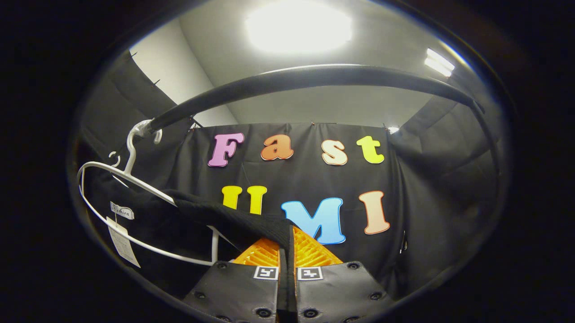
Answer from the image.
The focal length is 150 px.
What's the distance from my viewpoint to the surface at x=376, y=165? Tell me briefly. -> Looks like 0.817m.
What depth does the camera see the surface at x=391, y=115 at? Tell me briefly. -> It's 2.119m away.
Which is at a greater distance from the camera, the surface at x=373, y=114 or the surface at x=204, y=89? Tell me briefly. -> the surface at x=373, y=114
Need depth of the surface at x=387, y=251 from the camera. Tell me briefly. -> Estimated at 0.505m.
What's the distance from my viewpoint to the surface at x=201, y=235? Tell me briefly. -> Around 0.132m.
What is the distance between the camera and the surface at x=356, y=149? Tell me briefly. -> Close to 0.928m.
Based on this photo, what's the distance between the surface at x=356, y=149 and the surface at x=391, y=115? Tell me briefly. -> Close to 2.184m.
